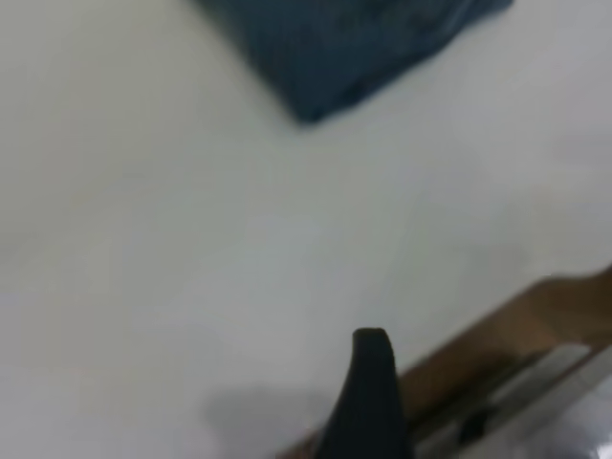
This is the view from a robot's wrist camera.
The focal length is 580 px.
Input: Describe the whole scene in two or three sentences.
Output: A blurry, close view looks over a mostly bare white surface, with something dark blue and fabric-like at the top. A brown edge runs diagonally across the lower right, with greyish, metallic-looking shapes beyond it. A dark gripper finger pokes in from the bottom.
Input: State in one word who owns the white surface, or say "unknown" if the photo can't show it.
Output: Unknown
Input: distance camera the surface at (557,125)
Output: I'd say 0.559 m.
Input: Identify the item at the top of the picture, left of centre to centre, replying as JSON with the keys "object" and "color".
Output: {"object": "piece of fabric", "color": "dark blue"}
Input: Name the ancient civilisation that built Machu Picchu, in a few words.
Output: The Inca
